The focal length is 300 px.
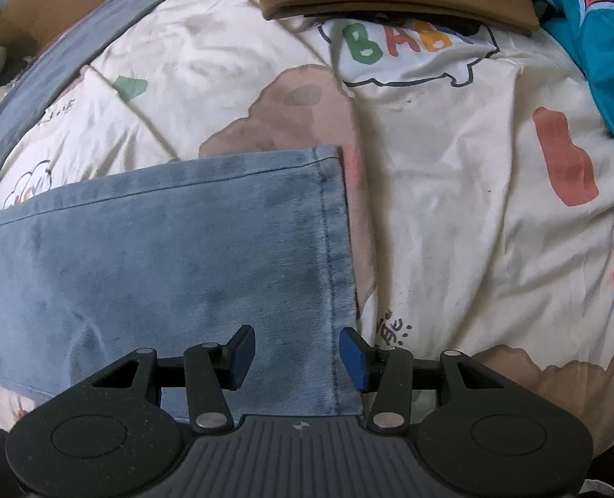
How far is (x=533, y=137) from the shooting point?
16.4 centimetres

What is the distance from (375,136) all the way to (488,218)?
3.85 inches

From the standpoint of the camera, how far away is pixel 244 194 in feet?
0.690

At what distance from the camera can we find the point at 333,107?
0.206 metres

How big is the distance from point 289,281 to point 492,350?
0.475 ft

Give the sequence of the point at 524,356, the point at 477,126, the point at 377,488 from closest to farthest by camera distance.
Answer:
the point at 377,488 → the point at 524,356 → the point at 477,126

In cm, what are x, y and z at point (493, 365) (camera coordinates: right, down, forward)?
(12.3, 7.5, 16.1)

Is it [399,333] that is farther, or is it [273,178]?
[273,178]

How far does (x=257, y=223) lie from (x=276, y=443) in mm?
168

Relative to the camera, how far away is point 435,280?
17.7 cm

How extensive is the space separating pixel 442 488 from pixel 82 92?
50.0 centimetres

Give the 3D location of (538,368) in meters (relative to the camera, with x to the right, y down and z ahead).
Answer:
(0.158, 0.079, 0.148)

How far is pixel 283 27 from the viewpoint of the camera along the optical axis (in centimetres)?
22.7

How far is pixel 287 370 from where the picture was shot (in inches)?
7.39

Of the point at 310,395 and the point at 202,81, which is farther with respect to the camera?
the point at 202,81

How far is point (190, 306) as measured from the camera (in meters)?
0.205

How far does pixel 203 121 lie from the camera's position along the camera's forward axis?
23.1 cm
